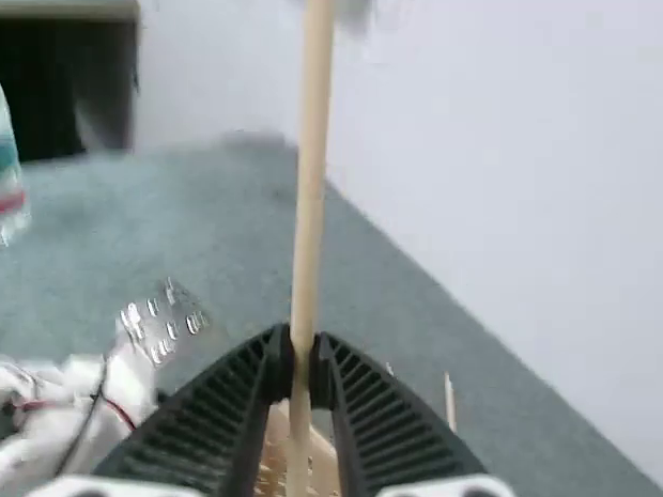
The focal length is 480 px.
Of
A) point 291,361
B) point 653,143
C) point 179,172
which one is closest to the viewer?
point 291,361

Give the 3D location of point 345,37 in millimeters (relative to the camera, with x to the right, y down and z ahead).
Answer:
(21, -305, 703)

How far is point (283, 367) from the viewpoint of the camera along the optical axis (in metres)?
0.117

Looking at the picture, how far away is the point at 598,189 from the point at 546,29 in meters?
0.170

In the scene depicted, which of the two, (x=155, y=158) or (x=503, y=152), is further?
(x=155, y=158)

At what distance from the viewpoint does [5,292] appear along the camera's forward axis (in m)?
0.497

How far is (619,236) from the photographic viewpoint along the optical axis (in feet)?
1.599

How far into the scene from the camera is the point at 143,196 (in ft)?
2.184

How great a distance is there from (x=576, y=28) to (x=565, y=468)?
1.383ft

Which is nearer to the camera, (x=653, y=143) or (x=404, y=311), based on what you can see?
(x=653, y=143)

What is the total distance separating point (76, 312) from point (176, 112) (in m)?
0.831

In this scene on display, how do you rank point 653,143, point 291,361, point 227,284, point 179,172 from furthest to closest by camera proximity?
point 179,172 → point 227,284 → point 653,143 → point 291,361

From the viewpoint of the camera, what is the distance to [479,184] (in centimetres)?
59.1

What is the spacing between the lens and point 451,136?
0.605m

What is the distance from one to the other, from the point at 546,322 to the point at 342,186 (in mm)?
369

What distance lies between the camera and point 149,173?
708mm

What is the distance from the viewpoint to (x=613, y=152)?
0.475 meters

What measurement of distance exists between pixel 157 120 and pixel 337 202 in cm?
80.2

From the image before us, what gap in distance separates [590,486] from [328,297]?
31.7 centimetres

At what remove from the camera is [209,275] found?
1.887ft

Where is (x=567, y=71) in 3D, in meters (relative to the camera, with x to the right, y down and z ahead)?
(0.235, -0.177, 0.488)

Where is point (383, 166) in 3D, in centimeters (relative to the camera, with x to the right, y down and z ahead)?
(7.5, -12.0, 70.4)

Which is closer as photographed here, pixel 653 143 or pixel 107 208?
pixel 653 143
